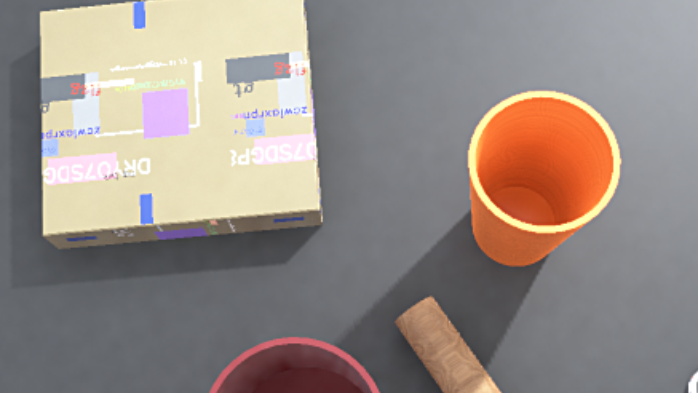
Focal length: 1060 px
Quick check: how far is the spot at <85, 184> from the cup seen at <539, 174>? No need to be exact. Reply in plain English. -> approx 10 in
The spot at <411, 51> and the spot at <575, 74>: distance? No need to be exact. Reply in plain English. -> Best guess: 4 in.
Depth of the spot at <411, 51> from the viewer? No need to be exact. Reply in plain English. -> Maybe 25 in.
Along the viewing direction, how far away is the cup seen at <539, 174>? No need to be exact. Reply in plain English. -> Around 23 in.
